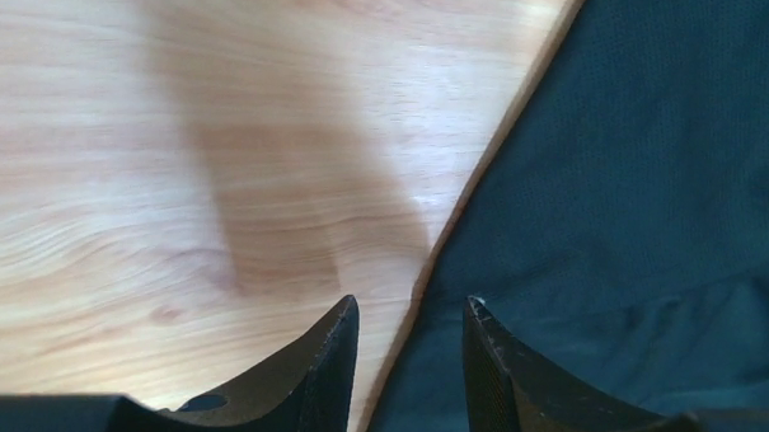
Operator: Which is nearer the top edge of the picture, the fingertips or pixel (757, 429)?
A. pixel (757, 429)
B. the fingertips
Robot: B
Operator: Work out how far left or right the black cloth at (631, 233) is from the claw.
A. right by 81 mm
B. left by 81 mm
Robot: A
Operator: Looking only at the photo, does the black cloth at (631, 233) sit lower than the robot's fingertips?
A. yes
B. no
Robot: B
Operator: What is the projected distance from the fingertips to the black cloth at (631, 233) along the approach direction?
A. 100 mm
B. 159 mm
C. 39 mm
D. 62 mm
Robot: C
